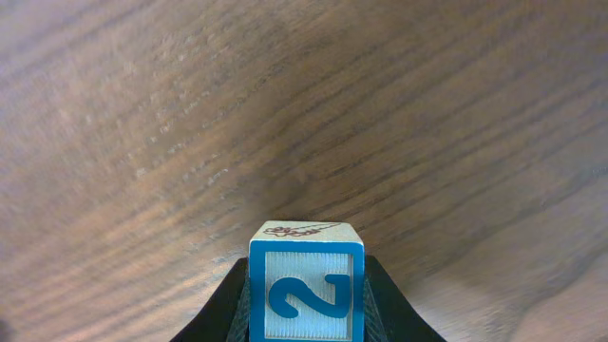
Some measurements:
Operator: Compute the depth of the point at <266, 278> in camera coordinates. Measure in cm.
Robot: Depth: 7.9 cm.
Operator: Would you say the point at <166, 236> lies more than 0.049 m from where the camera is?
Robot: Yep
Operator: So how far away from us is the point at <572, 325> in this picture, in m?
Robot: Somewhere near 0.098 m.
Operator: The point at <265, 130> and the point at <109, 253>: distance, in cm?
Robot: Looks like 8.1 cm.
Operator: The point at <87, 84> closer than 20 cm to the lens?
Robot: Yep
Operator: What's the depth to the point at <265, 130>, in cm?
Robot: Somewhere near 11.3 cm.
